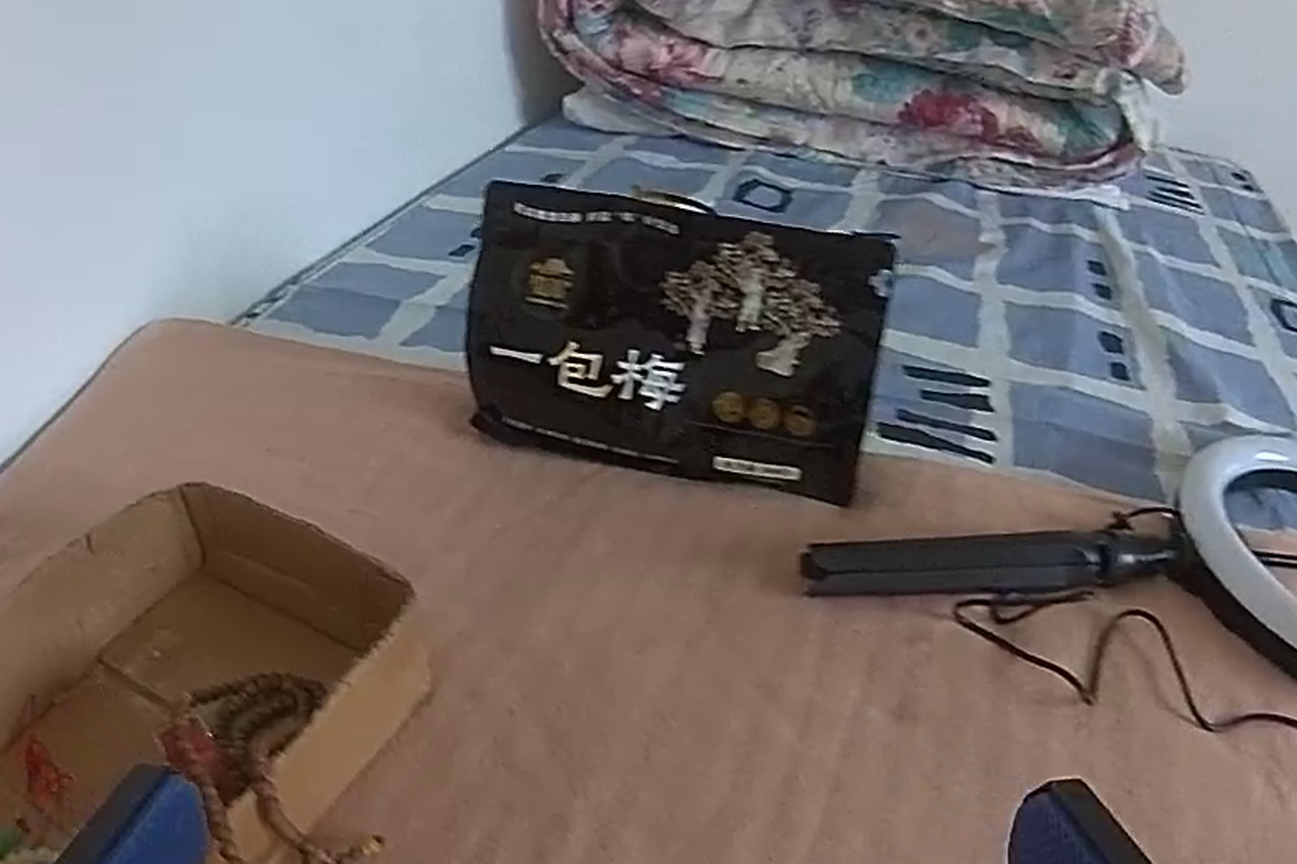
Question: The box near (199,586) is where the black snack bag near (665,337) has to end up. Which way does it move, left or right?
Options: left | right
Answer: left

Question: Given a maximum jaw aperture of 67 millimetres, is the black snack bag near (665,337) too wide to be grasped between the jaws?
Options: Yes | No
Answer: Yes

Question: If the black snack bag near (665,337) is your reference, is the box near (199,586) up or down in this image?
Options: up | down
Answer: down

